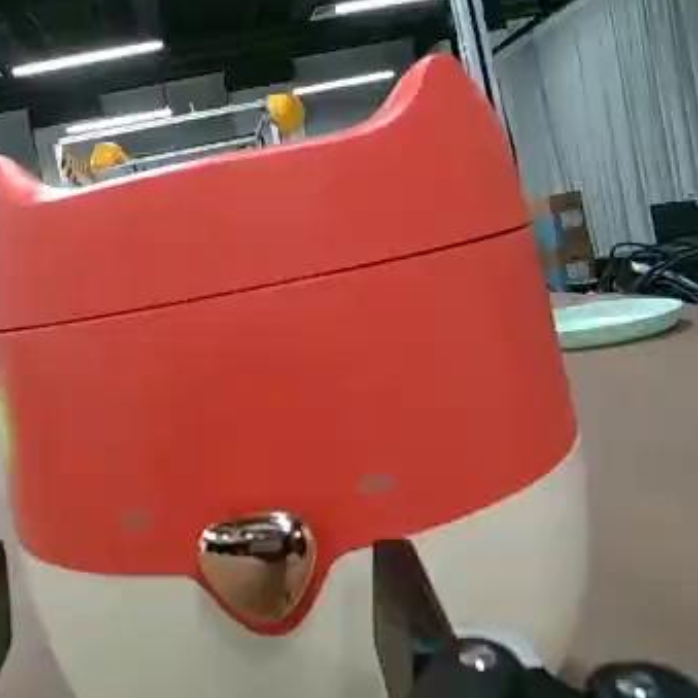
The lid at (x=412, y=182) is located 9.4 cm from the end effector's fingertips.
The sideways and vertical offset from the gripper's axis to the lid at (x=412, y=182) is 4.8 cm right and 7.3 cm up.
